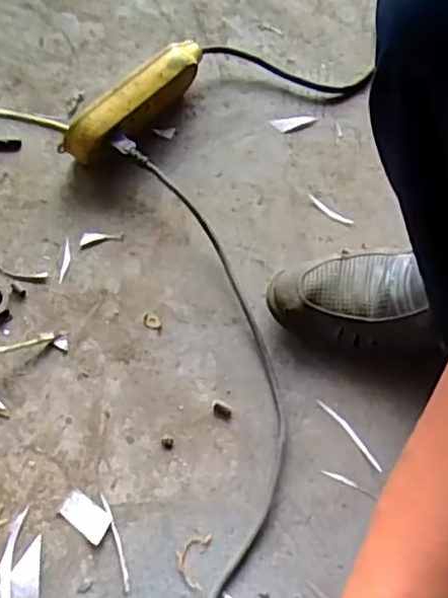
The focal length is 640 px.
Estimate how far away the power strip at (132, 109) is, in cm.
70.2
